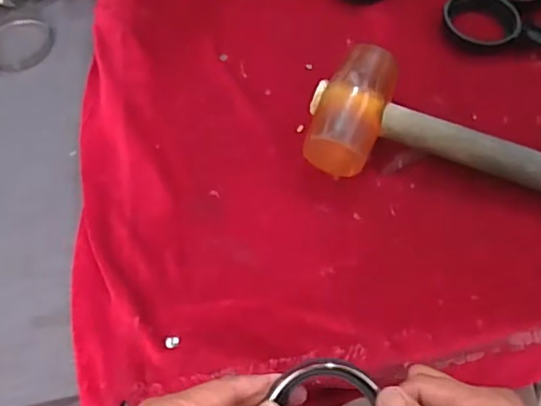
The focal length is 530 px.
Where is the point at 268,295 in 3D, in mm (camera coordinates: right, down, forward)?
(-1, 68, 394)

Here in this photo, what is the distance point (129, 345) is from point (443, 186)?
270 mm

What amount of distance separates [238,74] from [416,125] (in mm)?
177

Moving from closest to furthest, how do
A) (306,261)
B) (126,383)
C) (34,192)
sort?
1. (126,383)
2. (306,261)
3. (34,192)

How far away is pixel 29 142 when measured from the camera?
1.626 feet

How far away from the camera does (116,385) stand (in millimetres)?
368

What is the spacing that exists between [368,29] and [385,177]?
17.2 centimetres

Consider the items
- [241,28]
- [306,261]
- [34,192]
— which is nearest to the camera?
[306,261]

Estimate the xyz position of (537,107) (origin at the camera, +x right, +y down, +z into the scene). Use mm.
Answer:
(240, -86, 466)

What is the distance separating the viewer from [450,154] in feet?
1.376

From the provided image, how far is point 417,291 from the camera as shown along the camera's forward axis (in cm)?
39.2

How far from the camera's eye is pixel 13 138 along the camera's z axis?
1.637ft

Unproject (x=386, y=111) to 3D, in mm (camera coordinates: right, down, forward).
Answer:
(94, -74, 423)

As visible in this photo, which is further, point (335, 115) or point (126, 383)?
point (335, 115)

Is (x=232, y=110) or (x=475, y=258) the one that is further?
(x=232, y=110)

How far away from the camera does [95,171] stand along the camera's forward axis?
17.63 inches

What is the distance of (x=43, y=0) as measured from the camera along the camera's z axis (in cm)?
57.2

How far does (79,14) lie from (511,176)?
1.493 ft

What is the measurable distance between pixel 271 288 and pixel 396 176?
0.465 ft

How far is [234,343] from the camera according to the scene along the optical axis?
0.380 metres

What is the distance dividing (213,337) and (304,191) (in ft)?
0.446

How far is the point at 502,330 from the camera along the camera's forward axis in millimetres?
373

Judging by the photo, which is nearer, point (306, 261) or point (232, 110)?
point (306, 261)
